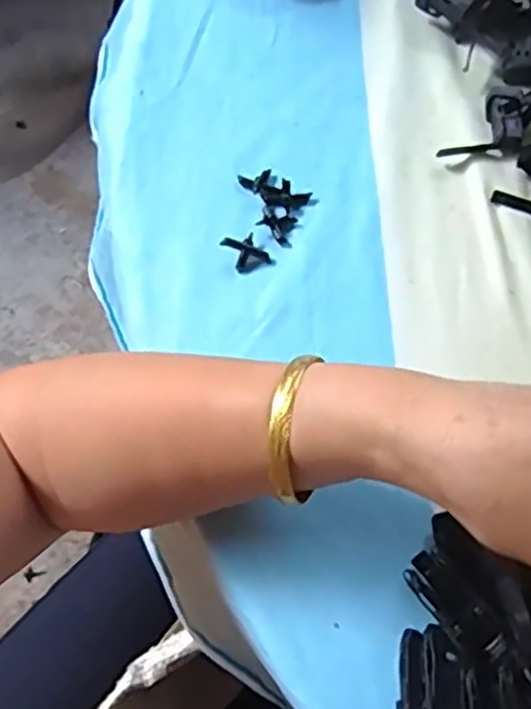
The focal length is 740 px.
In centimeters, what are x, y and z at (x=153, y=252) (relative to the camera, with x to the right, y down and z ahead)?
(-6.1, -5.6, 40.1)

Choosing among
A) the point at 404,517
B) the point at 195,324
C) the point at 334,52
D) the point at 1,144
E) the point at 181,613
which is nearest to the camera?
the point at 404,517

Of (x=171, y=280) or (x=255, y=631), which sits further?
(x=171, y=280)

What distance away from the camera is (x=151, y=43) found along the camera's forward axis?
47.2 cm

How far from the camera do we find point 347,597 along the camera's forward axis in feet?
1.043

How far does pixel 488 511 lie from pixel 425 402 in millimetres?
40

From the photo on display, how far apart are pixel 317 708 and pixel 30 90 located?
1636 mm

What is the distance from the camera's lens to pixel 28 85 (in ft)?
5.468

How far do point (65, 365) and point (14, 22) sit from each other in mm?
1698

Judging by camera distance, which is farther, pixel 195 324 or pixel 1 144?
pixel 1 144

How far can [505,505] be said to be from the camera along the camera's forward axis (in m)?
0.227

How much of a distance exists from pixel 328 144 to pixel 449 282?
4.52 inches

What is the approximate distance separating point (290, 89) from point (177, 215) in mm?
120

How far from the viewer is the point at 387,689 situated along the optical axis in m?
0.298

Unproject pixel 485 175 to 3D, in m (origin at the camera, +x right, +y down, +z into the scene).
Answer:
(0.127, -0.103, 0.414)

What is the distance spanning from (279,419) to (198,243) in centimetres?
16.0

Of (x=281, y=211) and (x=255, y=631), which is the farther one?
(x=281, y=211)

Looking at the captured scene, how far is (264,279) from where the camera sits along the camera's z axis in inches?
15.37

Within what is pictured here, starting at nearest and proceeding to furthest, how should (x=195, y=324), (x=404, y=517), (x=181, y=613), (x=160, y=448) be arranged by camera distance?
(x=160, y=448) < (x=404, y=517) < (x=195, y=324) < (x=181, y=613)

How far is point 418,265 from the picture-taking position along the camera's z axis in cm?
38.9

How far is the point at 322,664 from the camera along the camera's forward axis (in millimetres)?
307

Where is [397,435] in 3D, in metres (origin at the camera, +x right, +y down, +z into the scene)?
(0.043, 0.026, 0.243)

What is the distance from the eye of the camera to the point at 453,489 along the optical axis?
23.3 centimetres
